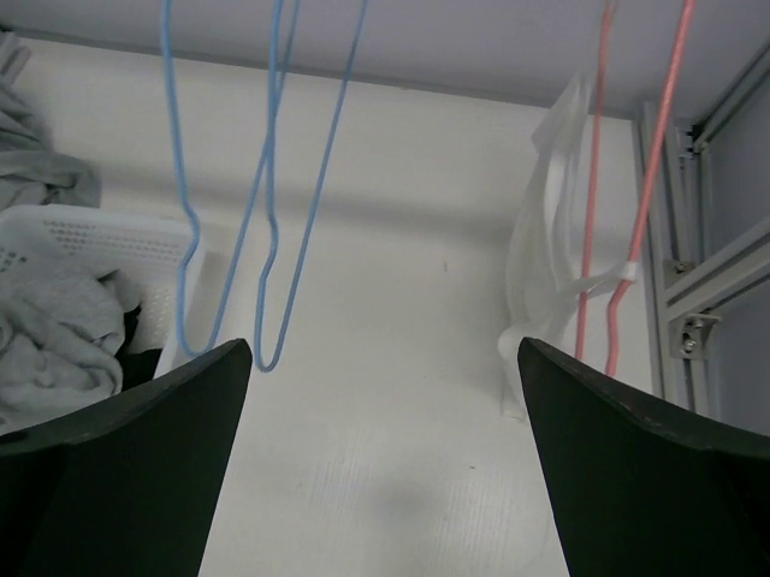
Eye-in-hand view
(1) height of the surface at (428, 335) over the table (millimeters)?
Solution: 0 mm
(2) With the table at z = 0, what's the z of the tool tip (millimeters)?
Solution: 405 mm
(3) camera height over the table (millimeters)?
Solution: 550 mm
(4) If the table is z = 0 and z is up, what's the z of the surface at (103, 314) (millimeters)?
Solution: 88 mm
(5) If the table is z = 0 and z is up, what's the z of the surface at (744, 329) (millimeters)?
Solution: 63 mm
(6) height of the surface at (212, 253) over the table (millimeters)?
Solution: 0 mm
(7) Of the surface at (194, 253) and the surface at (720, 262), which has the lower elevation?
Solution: the surface at (194, 253)
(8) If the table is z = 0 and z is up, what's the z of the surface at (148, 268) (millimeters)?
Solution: 23 mm
